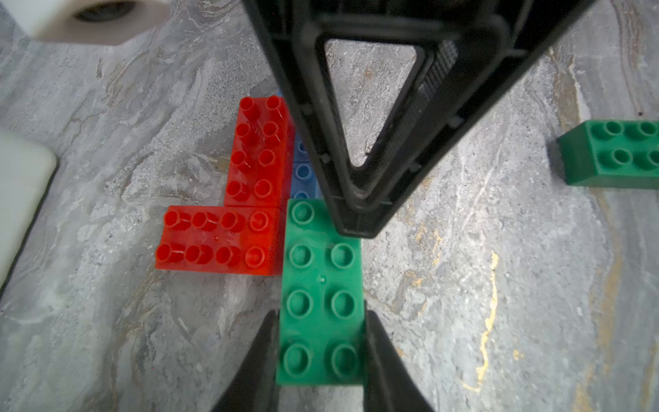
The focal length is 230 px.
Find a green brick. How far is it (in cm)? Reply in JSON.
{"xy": [321, 315], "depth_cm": 8.6}
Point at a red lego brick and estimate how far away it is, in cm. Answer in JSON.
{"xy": [216, 239], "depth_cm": 12.2}
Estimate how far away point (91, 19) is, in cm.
7.3
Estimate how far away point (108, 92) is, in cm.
20.8
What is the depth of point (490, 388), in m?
0.12
